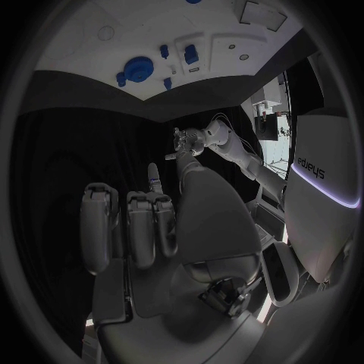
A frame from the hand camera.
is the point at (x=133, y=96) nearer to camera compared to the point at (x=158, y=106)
yep
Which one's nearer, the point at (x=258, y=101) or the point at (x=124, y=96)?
the point at (x=124, y=96)
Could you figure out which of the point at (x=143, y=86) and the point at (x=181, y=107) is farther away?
the point at (x=181, y=107)
